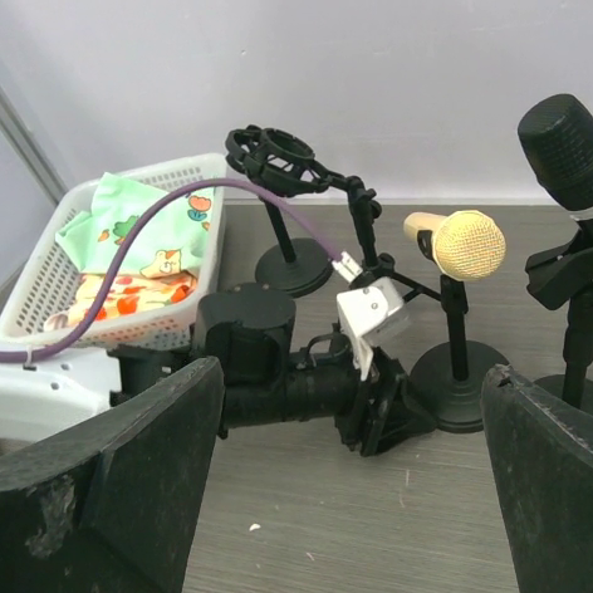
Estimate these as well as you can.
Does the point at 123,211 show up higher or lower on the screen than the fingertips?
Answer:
higher
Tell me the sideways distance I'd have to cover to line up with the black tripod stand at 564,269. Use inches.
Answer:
right by 5.5 inches
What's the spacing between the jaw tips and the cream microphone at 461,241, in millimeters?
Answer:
229 millimeters
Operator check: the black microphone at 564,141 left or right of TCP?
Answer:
right
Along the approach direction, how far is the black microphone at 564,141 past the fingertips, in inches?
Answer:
7.0 inches
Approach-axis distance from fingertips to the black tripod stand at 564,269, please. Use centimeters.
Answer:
17.1 centimeters
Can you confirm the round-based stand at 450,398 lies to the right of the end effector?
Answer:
yes
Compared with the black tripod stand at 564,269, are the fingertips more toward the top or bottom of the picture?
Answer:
bottom
